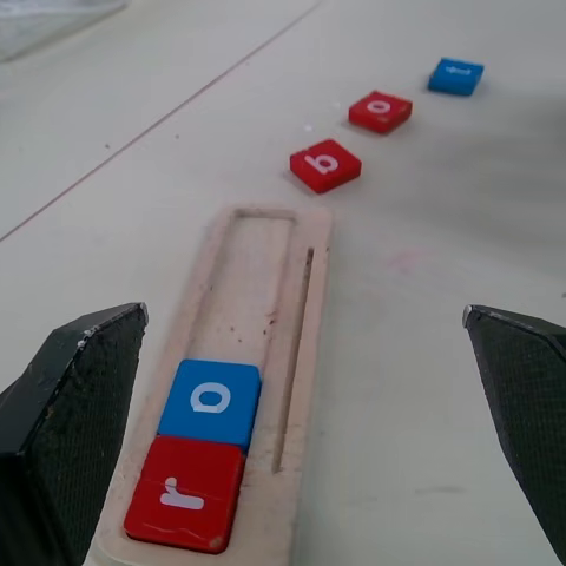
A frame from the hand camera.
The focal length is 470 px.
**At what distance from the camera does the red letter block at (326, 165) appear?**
Approx. 25.0 centimeters

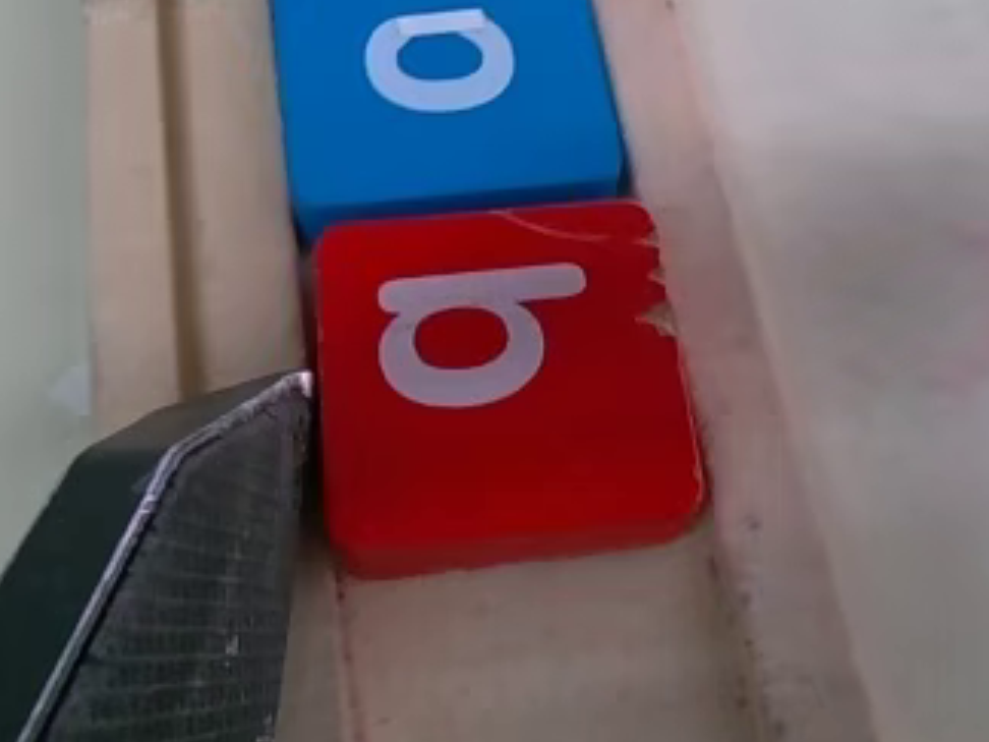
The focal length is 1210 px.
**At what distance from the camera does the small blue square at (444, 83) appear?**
Approx. 11.6 centimeters

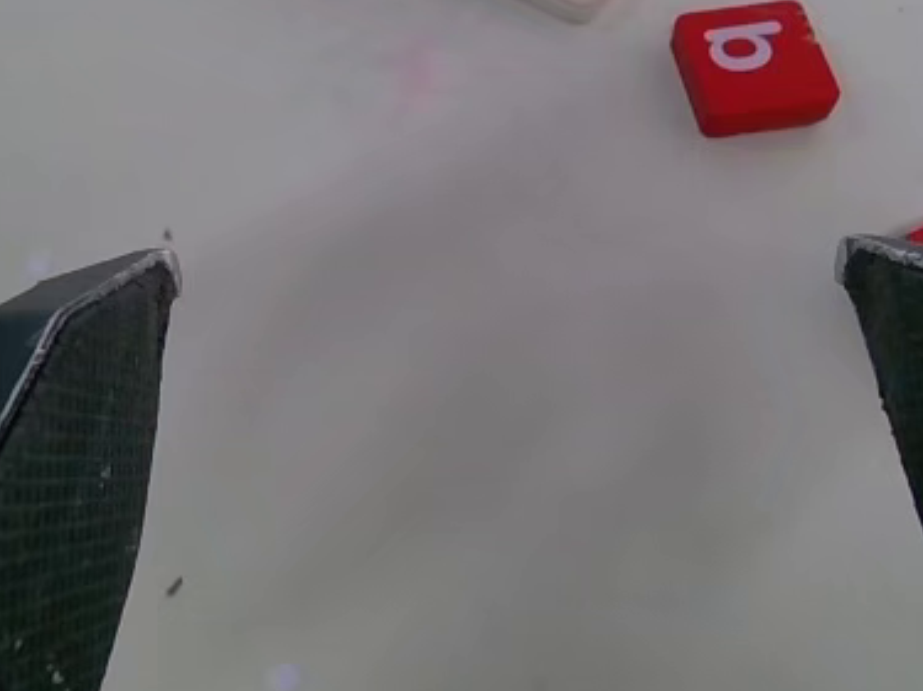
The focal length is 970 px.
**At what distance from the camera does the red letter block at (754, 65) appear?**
Approx. 21.8 centimeters

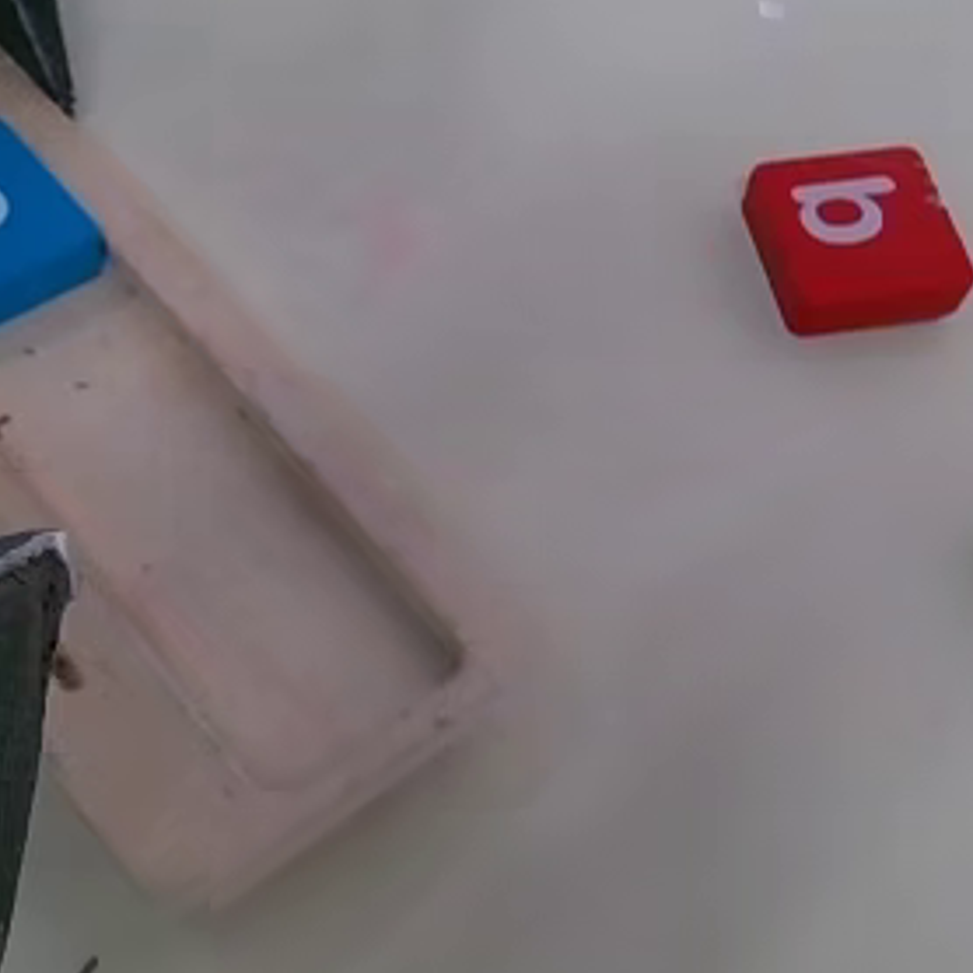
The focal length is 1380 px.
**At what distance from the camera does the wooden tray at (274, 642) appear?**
Approx. 18.9 centimeters

